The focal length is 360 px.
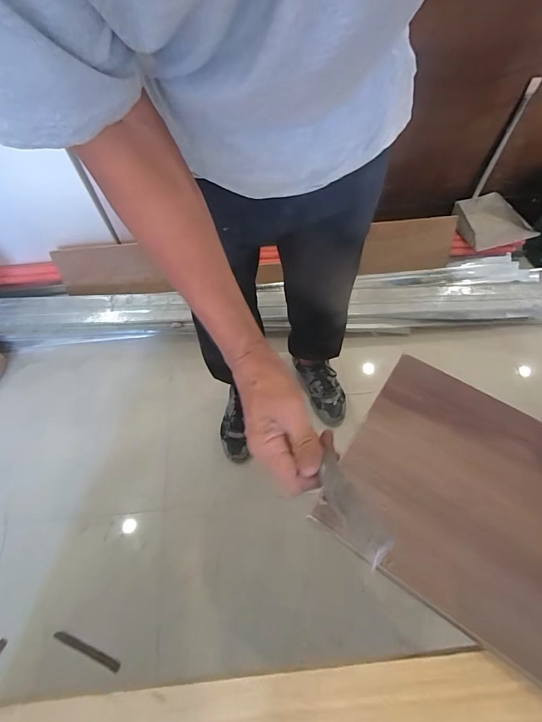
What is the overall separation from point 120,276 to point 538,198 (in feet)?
5.27

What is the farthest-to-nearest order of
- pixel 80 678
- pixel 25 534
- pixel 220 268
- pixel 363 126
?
pixel 25 534 → pixel 80 678 → pixel 363 126 → pixel 220 268

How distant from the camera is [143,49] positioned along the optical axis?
0.25m

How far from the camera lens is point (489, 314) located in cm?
128.3

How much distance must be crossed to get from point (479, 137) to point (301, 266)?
941mm

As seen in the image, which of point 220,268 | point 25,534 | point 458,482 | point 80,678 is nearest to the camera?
point 458,482

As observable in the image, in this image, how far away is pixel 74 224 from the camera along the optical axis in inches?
49.46

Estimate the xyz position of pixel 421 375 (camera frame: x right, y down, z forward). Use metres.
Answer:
(0.137, 0.013, 0.326)

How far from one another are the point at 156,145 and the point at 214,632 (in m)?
1.03

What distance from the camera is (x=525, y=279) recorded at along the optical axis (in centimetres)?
132.9

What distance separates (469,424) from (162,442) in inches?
39.81

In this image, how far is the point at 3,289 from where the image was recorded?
1.29m

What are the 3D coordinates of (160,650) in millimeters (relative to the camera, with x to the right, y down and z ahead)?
(-270, 707, 870)

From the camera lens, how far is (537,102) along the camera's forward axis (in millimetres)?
1092

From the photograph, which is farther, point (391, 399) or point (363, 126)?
point (363, 126)

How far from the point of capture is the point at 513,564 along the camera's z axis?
248 mm

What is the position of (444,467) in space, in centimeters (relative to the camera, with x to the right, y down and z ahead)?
(13.7, 8.4, 28.2)

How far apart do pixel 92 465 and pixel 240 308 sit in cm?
104.6

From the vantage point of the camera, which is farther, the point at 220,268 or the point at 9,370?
the point at 9,370

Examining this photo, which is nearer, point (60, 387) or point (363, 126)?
point (363, 126)

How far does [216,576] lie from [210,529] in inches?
4.66

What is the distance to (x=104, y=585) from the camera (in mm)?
963

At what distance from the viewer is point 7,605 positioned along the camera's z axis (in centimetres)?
95.3
